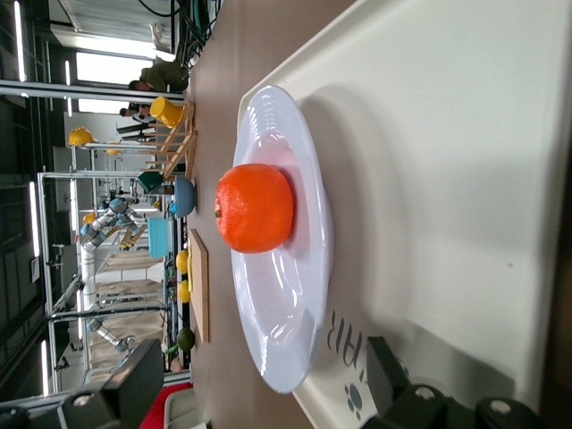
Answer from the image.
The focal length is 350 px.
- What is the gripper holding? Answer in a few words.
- Nothing, it looks empty.
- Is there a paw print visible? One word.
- Yes
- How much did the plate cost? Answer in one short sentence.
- The photo can't show what the plate cost.
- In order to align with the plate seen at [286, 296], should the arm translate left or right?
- Right, as far as I can tell.
